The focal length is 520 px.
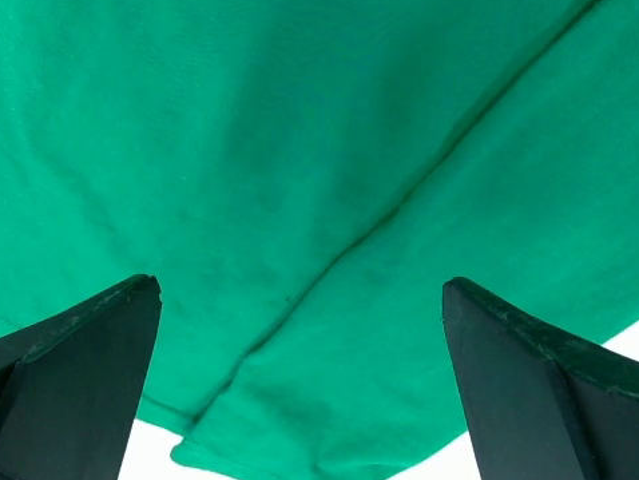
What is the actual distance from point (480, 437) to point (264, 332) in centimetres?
12.0

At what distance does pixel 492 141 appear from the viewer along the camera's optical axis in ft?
0.503

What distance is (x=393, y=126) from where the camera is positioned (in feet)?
0.518

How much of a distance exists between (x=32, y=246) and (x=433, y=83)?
0.174 meters

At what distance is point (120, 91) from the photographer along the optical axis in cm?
16.8

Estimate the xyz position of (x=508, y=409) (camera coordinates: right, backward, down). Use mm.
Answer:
(35, -98, 31)

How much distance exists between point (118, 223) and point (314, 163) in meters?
0.084

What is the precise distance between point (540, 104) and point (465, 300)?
62 millimetres

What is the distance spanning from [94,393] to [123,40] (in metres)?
0.106

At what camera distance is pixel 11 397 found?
0.080 meters

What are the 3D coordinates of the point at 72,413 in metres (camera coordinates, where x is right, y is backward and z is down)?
(-0.047, -0.100, 0.033)

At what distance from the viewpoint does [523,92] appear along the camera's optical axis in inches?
5.67

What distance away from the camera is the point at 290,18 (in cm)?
14.4

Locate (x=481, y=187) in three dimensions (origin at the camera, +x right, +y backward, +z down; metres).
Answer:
(0.051, -0.163, -0.016)

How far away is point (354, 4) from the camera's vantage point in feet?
0.457

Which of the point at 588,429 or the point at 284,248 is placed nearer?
the point at 588,429

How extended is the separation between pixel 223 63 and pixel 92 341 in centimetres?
9.0

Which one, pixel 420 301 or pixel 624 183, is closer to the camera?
pixel 624 183

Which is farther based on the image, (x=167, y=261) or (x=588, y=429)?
(x=167, y=261)

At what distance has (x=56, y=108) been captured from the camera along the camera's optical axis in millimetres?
176

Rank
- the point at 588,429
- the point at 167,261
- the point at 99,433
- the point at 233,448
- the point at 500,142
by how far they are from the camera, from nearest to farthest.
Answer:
1. the point at 588,429
2. the point at 99,433
3. the point at 500,142
4. the point at 167,261
5. the point at 233,448

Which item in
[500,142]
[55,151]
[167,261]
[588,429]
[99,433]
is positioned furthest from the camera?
[167,261]

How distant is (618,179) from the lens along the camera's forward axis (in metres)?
0.154
